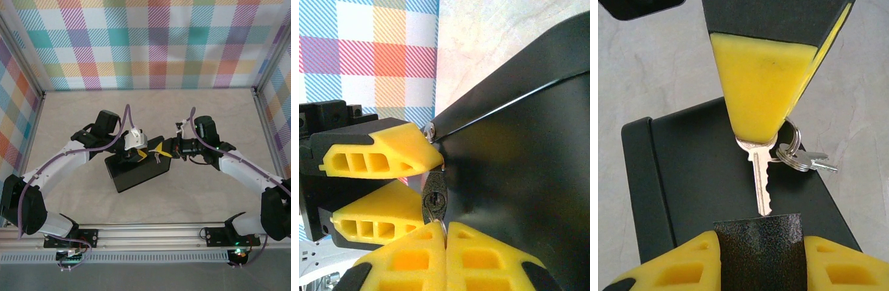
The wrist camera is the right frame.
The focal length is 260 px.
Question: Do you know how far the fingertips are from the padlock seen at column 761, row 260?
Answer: 10 millimeters.

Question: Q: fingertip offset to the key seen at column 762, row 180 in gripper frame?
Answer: Left 1 millimeter, up 20 millimeters and forward 15 millimeters.

